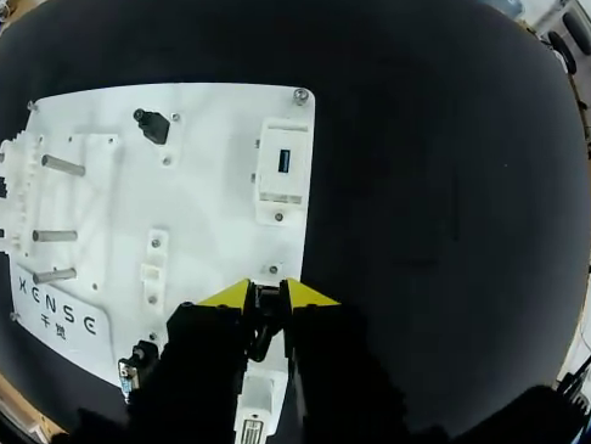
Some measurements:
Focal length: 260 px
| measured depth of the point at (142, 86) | 15 centimeters |
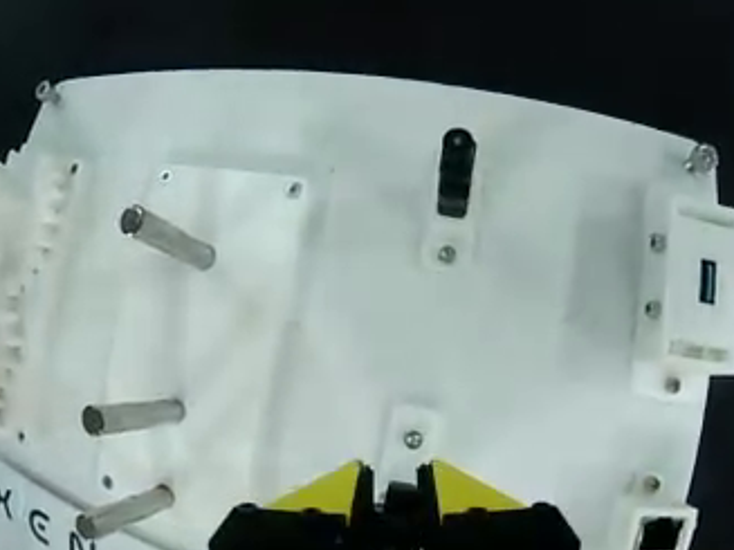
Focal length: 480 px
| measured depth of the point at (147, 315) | 15 centimeters |
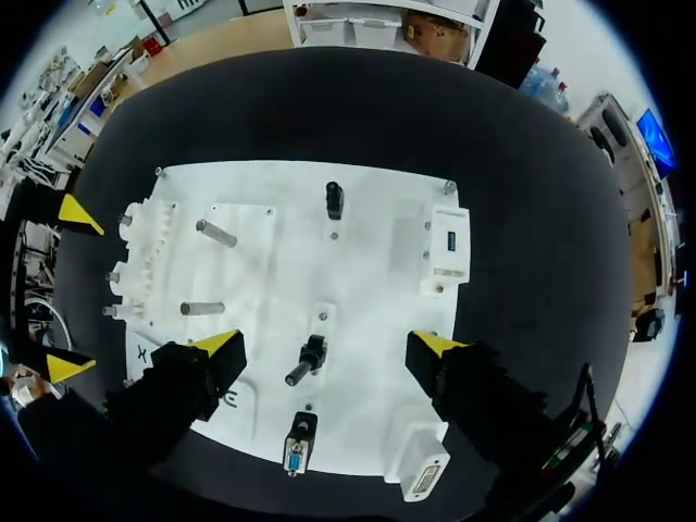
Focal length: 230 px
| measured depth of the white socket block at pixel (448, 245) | 13 centimeters |
